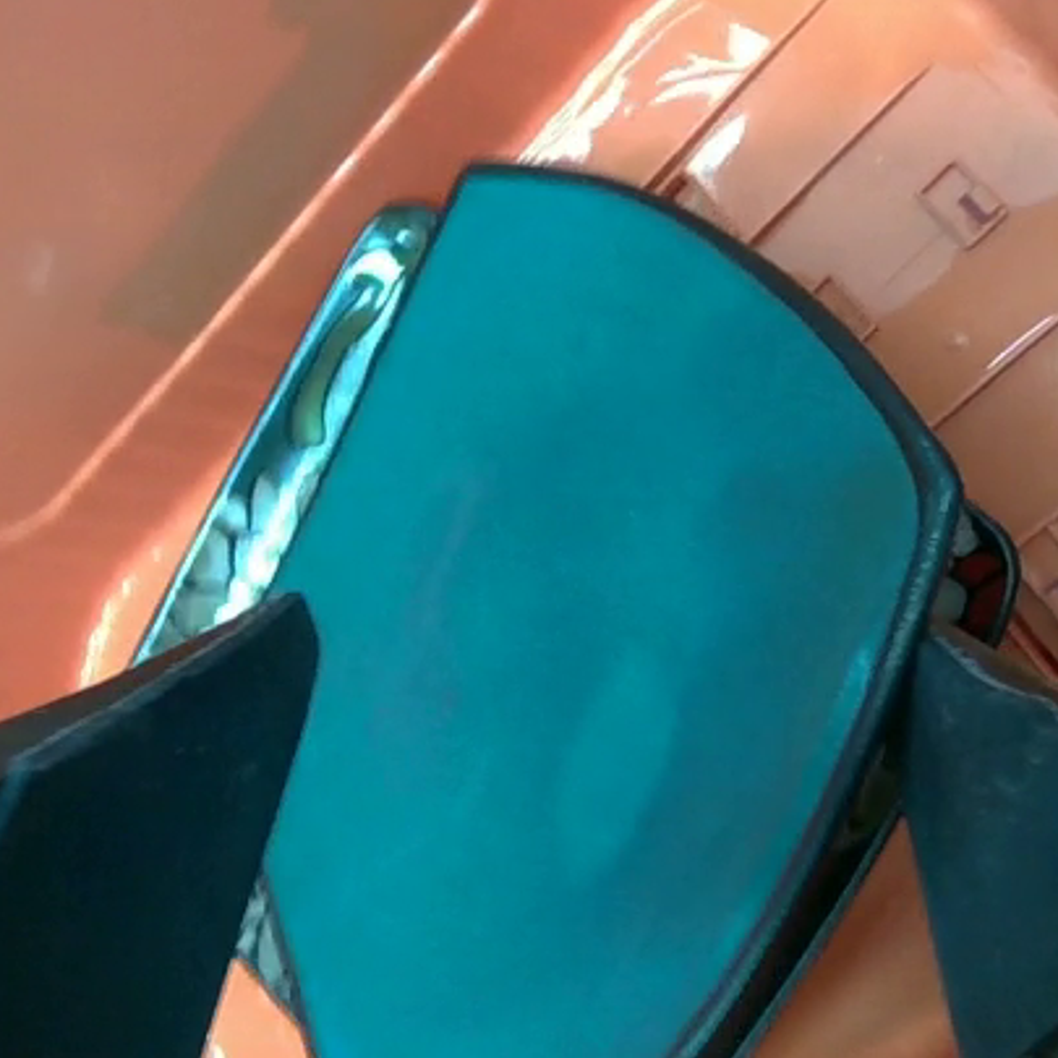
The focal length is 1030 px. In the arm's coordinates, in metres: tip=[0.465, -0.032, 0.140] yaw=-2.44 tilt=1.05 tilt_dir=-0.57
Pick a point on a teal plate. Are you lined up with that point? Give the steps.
Teal plate: at (612, 737)
Where the gripper would land, going straight down: (668, 626)
Gap right in the picture ~ -0.011 m
Gap up in the picture ~ -0.019 m
Picture right, in the arm's axes = (cos(yaw), sin(yaw)) = (cos(-2.44), sin(-2.44)) = (-0.764, -0.645)
Picture up, in the arm's axes = (-sin(yaw), cos(yaw)) = (0.645, -0.764)
Move = gap right * picture right + gap up * picture up = -0.011 * (-0.764, -0.645) + (-0.019) * (0.645, -0.764) = (-0.004, 0.022) m
Goal = tip + move = (0.465, -0.032) + (-0.004, 0.022) = (0.461, -0.010) m
Distance to move = sqrt((-0.004)**2 + 0.022**2) = 0.022 m
Lined up (within 0.02 m)? 0.022 >= 0.02, so no
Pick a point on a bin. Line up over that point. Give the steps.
Bin: at (1054, 163)
Where the gripper would land, going straight down: (668, 626)
Gap right in the picture ~ 0.057 m
Gap up in the picture ~ 0.100 m
Picture right, in the arm's axes = (cos(yaw), sin(yaw)) = (cos(-2.44), sin(-2.44)) = (-0.764, -0.645)
Picture up, in the arm's axes = (-sin(yaw), cos(yaw)) = (0.645, -0.764)
Move = gap right * picture right + gap up * picture up = 0.057 * (-0.764, -0.645) + 0.100 * (0.645, -0.764) = (0.021, -0.113) m
Goal = tip + move = (0.465, -0.032) + (0.021, -0.113) = (0.486, -0.145) m
Distance to move = sqrt(0.021**2 + (-0.113)**2) = 0.115 m
Lined up before the move (within 0.02 m)? 0.115 >= 0.02, so no
